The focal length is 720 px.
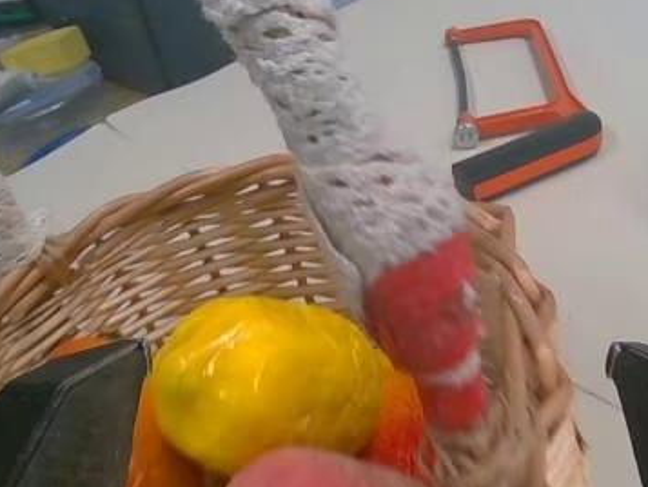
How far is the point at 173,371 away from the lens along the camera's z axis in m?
0.20

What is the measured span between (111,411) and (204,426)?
11.0 centimetres

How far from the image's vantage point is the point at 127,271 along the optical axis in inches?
10.75

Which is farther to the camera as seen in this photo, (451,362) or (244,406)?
(244,406)

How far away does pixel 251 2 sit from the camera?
99 mm

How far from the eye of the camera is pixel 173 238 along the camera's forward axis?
278 millimetres

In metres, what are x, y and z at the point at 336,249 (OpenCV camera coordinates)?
(0.002, 0.001, 0.110)

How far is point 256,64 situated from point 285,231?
0.602 feet

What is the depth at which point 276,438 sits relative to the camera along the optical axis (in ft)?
0.64

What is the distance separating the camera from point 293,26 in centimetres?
10.1

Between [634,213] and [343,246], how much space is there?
31.5 cm

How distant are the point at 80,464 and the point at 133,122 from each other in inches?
24.92

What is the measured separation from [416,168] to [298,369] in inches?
4.17

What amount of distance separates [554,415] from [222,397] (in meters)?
0.09

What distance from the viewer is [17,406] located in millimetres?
72

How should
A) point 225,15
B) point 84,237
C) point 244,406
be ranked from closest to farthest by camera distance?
1. point 225,15
2. point 244,406
3. point 84,237

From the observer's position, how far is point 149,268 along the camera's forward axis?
0.28 meters

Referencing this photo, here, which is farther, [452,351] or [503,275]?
[503,275]

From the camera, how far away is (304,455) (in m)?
0.17

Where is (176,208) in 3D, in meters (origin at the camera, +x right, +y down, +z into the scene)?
(-0.055, -0.013, 0.273)

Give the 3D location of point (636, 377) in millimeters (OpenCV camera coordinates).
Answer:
(42, 18, 94)

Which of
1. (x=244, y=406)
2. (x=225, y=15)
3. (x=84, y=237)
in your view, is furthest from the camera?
(x=84, y=237)
